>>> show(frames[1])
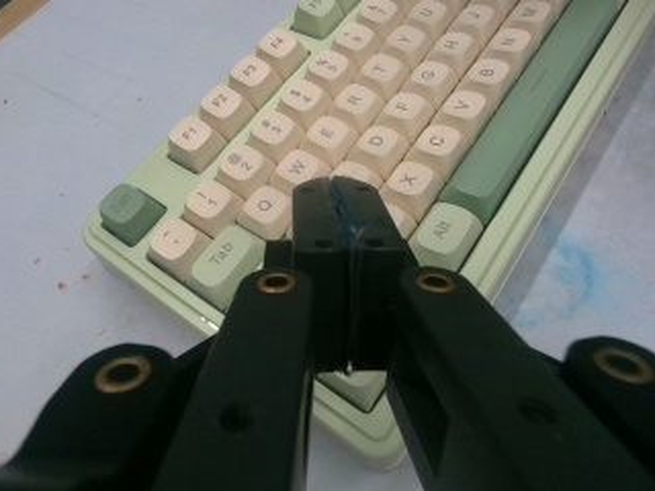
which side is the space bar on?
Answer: Right.
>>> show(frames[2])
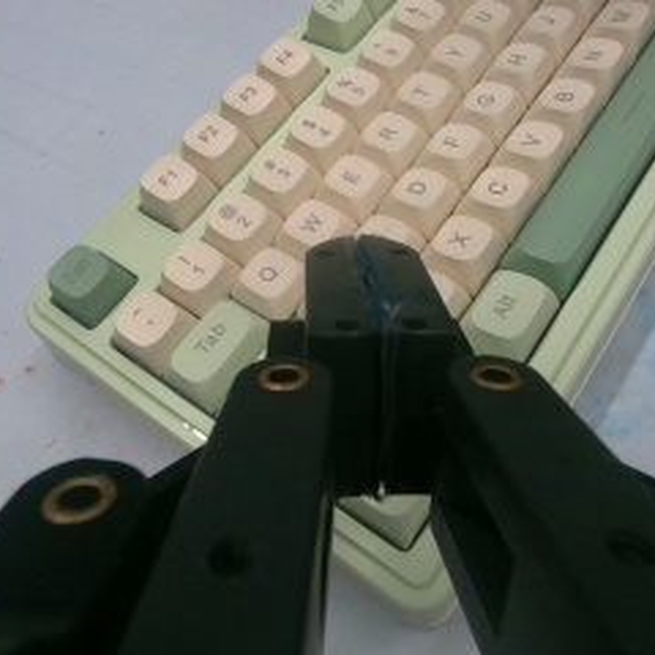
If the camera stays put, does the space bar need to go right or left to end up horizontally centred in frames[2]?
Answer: Left.
